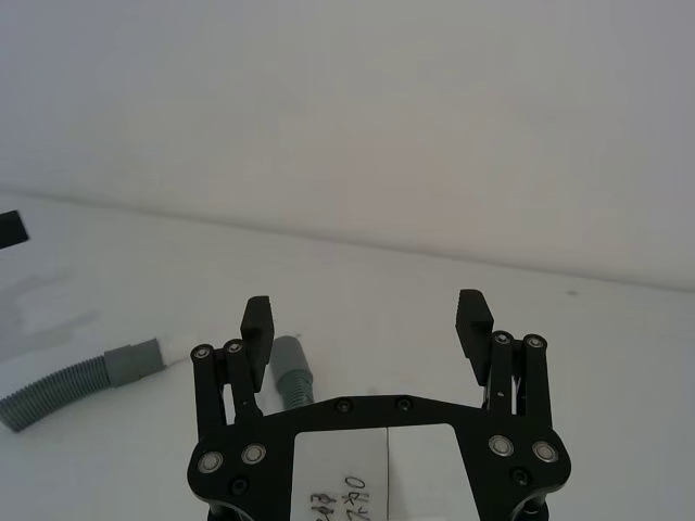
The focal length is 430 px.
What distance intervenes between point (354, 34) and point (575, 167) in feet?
0.950

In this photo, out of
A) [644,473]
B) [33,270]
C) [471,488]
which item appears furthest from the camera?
[33,270]

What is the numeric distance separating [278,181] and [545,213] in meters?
0.347

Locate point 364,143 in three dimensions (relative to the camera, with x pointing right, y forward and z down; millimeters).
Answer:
(18, 526, -143)

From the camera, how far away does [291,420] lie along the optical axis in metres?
0.115

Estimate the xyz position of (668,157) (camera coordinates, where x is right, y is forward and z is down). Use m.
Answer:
(0.343, 0.454, -0.110)

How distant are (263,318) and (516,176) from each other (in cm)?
43.3

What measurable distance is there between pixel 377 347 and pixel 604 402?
21.3cm

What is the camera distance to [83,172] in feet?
2.013

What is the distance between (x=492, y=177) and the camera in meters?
0.513

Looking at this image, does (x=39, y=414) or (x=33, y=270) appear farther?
(x=33, y=270)

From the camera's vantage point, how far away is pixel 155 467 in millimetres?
312

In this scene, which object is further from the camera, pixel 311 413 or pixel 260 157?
pixel 260 157

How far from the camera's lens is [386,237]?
594 millimetres

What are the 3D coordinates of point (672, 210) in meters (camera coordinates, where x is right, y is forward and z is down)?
(0.367, 0.480, -0.057)

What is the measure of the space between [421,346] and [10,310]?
17.31 inches

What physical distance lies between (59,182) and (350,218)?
17.32 inches

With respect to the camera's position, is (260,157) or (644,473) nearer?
(644,473)

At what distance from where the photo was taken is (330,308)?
1.618 feet

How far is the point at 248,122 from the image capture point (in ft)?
1.793

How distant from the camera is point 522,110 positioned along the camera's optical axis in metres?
0.462

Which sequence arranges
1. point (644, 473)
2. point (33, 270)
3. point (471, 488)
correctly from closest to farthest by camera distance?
point (471, 488) < point (644, 473) < point (33, 270)

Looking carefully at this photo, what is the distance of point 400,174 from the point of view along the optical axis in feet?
1.762
